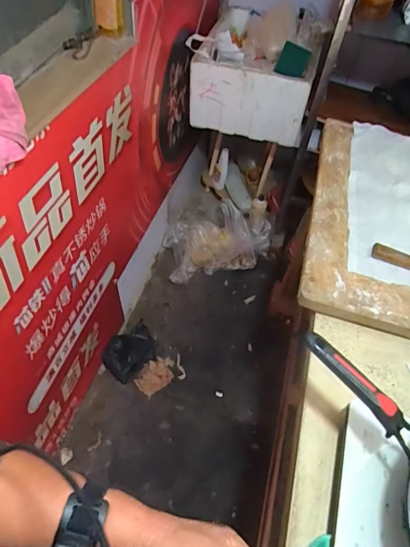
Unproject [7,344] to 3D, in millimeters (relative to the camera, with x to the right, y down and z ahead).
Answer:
(-431, 155, 845)

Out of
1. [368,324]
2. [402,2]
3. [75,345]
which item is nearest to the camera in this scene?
[368,324]

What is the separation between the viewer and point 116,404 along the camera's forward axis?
4.594 feet

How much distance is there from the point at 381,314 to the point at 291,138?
40.57 inches

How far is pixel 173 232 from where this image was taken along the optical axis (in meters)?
1.797

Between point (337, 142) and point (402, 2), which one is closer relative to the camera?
point (337, 142)

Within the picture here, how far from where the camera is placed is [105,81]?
95.1cm

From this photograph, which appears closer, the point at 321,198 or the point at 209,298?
the point at 321,198

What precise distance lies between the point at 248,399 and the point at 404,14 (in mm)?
1447

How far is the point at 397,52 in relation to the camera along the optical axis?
1634 mm

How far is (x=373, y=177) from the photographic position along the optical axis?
101.5cm

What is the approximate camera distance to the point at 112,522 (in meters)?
0.335

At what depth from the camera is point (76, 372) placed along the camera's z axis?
1.268 meters

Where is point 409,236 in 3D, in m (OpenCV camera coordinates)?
(0.461, -0.083, 0.874)

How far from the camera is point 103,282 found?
1294 millimetres

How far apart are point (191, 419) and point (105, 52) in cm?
117.9

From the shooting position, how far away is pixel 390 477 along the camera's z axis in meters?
0.560

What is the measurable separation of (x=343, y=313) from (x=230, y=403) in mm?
813

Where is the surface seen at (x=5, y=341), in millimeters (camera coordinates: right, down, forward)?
(-429, 146, 836)

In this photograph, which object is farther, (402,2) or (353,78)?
(353,78)

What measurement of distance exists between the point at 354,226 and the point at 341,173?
204mm

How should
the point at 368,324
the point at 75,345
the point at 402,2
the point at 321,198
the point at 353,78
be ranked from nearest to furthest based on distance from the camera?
the point at 368,324 < the point at 321,198 < the point at 75,345 < the point at 402,2 < the point at 353,78

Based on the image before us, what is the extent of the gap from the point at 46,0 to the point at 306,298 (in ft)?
3.168
